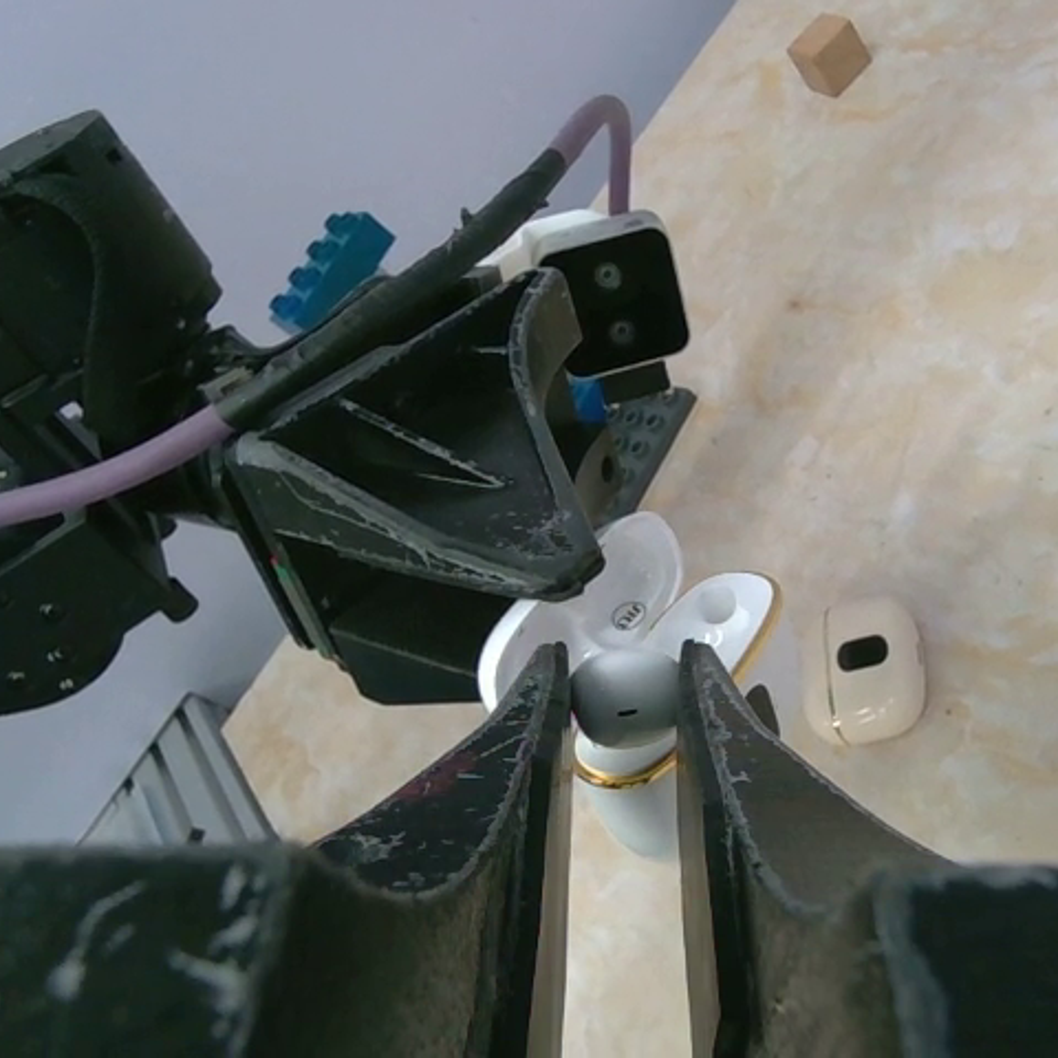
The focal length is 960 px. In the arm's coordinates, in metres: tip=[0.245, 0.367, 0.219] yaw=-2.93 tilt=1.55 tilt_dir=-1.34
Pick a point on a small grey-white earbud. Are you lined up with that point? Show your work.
Small grey-white earbud: at (627, 697)
Where the gripper would land if lowered straight down: (1042, 960)
Gap right in the image ≈ 0.002 m
Gap up in the image ≈ -0.009 m, after correcting for the viewing angle (in raw pixels, the point is above the landing spot)
Image right, in the arm's axes = (cos(yaw), sin(yaw)) = (cos(-2.93), sin(-2.93)) = (-0.978, -0.210)
Image up, in the arm's axes = (-sin(yaw), cos(yaw)) = (0.210, -0.978)
Move = gap right * image right + gap up * image up = 0.002 * (-0.978, -0.210) + (-0.009) * (0.210, -0.978) = (-0.004, 0.008) m
Goal = tip + move = (0.245, 0.367) + (-0.004, 0.008) = (0.241, 0.375) m
Length of the move = sqrt((-0.004)^2 + 0.008^2) = 0.009 m
Lined up (within 0.02 m)? 0.009 < 0.02, so yes
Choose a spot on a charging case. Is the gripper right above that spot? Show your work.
Charging case: at (724, 620)
Where the gripper would land if lowered straight down: (1042, 960)
Gap right in the image ≈ 0.003 m
Gap up in the image ≈ 0.020 m
Image right, in the arm's axes = (cos(yaw), sin(yaw)) = (cos(-2.93), sin(-2.93)) = (-0.978, -0.210)
Image up, in the arm's axes = (-sin(yaw), cos(yaw)) = (0.210, -0.978)
Move = gap right * image right + gap up * image up = 0.003 * (-0.978, -0.210) + 0.020 * (0.210, -0.978) = (0.001, -0.020) m
Goal = tip + move = (0.245, 0.367) + (0.001, -0.020) = (0.246, 0.347) m
Length of the move = sqrt(0.001^2 + (-0.020)^2) = 0.02002 m
Lined up (within 0.02 m)? 0.02002 >= 0.02, so no
